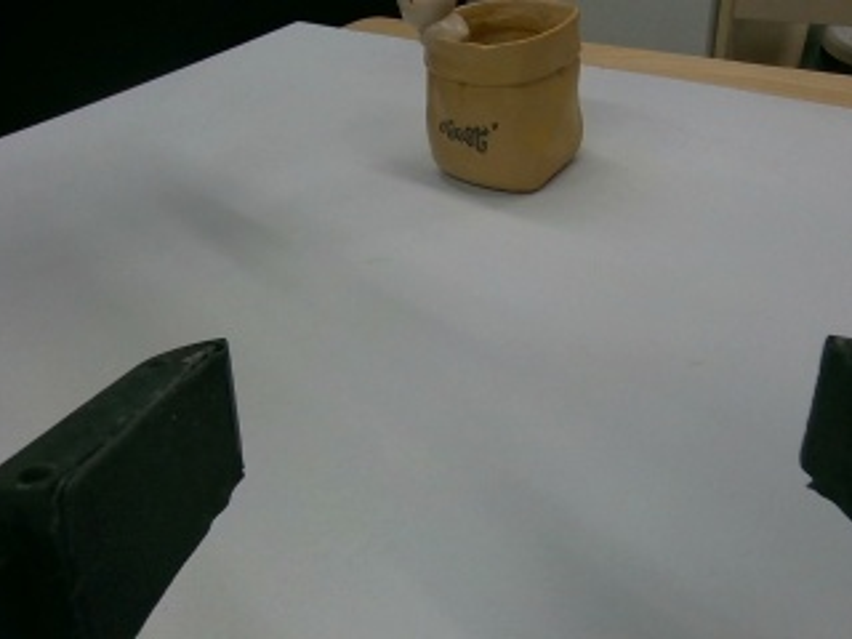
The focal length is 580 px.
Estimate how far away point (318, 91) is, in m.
0.472
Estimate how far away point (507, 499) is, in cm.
17.4
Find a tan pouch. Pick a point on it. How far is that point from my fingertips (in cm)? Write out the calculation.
Where the fingertips would meet: at (513, 352), depth: about 11.2 cm
Tan pouch: at (501, 99), depth: about 27.3 cm
Forward = object depth - fingertip depth = 27.3 - 11.2 = 16.1 cm
Right of the fingertips: about 0.7 cm
Down from the fingertips: about -11.0 cm
Distance = sqrt(forward^2 + right^2 + down^2) = sqrt(16.1^2 + 0.7^2 + (-11.0)^2) = 19.5 cm
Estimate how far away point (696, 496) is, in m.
0.165
